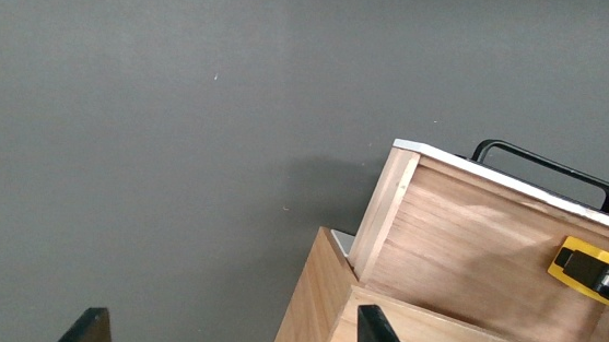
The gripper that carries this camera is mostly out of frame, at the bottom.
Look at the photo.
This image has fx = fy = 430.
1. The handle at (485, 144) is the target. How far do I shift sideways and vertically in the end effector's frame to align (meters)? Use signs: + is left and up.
-0.244, 0.068
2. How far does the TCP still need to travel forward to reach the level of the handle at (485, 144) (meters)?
0.286
